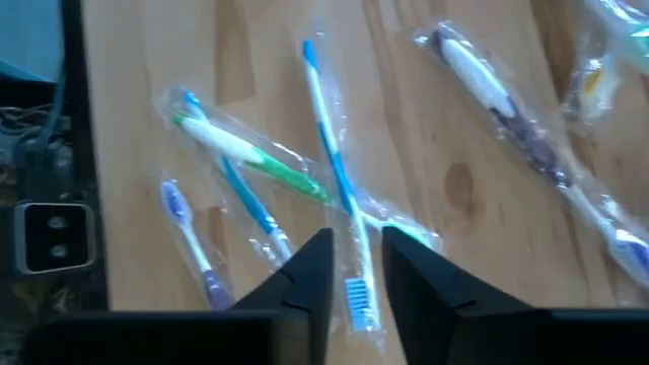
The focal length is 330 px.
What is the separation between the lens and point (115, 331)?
34 millimetres

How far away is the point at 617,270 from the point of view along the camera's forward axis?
6.89 inches

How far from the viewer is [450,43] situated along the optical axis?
0.20 meters

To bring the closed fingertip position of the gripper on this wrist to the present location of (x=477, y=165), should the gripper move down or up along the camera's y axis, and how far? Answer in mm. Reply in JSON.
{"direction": "up", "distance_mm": 28}

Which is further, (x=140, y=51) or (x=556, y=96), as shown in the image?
(x=140, y=51)

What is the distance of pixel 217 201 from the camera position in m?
0.22

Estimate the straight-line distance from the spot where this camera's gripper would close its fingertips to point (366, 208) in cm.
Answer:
9.4

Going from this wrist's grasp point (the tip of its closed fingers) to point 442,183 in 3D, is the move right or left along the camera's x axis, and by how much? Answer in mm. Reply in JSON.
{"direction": "right", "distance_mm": 56}

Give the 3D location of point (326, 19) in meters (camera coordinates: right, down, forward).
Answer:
(-0.004, -0.109, 0.220)

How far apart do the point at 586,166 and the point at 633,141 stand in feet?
0.09

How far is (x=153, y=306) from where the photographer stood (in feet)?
0.72

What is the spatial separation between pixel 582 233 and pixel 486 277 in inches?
2.23

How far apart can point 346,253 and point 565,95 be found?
15.6 centimetres

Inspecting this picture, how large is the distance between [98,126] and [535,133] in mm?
297

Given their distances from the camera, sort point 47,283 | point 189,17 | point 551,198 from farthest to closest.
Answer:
point 189,17 → point 47,283 → point 551,198

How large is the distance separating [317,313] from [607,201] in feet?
0.62

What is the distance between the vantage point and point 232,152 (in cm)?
21.4

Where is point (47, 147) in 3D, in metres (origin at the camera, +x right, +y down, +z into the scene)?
(-0.199, -0.024, 0.228)

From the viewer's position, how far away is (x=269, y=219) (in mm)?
210

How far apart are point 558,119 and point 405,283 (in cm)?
16.5

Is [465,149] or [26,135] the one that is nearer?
[465,149]

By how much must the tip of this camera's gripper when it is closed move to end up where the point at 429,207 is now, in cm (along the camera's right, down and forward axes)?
(4.8, -0.3, 8.8)

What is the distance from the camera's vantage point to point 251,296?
63 mm

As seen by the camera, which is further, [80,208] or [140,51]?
[140,51]

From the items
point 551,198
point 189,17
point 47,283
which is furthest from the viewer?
point 189,17

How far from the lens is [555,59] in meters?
0.19

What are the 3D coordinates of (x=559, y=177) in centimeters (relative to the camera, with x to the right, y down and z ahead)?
(12.8, -0.2, 18.2)
